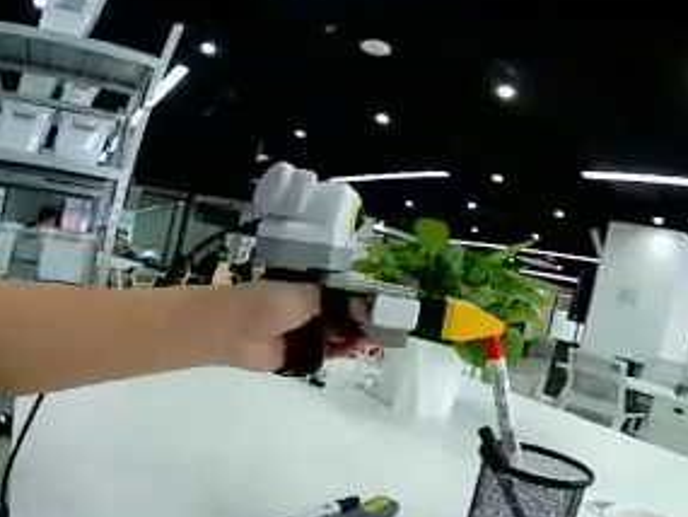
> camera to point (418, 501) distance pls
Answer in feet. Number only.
1.5
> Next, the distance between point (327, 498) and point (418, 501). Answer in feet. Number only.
0.3
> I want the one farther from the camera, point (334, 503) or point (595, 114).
point (595, 114)
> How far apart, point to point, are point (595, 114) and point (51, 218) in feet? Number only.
16.5
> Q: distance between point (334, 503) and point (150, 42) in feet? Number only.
14.7
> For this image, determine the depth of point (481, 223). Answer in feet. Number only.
17.3
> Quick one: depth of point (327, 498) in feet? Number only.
1.4
